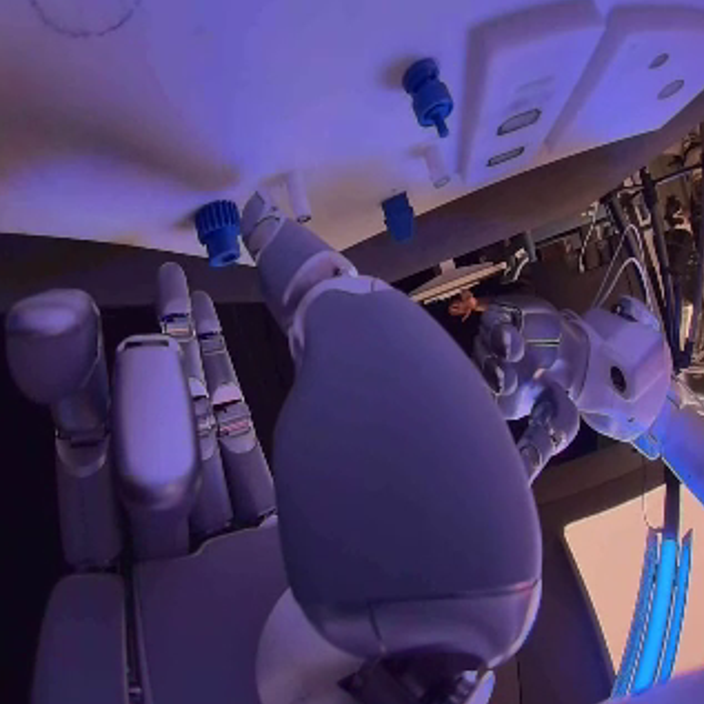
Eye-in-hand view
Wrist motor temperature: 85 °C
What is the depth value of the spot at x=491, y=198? 275 mm
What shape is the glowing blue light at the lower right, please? Long, narrow strips
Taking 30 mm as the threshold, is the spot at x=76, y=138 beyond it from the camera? yes
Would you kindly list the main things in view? Two robot hands, a pale surface, several small blue parts, white pegs, cables and a glowing blue light are in view.
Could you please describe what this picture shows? A robot's jointed grey hand is seen up close beside a pale surface fitted with small pegs and blue parts, with another robot hand to the right, all in purplish light.
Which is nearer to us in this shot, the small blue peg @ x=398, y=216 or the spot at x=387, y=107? the spot at x=387, y=107
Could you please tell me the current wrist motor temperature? 85 °C
